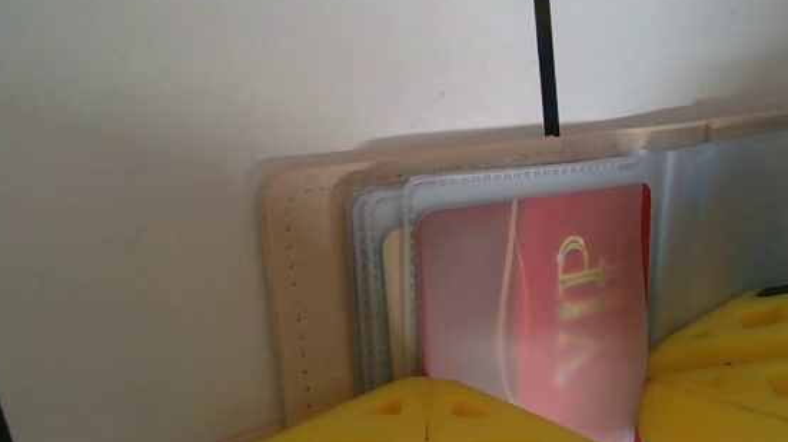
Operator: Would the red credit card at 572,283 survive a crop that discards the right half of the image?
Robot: no
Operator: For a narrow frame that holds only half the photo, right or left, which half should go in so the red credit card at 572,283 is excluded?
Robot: left
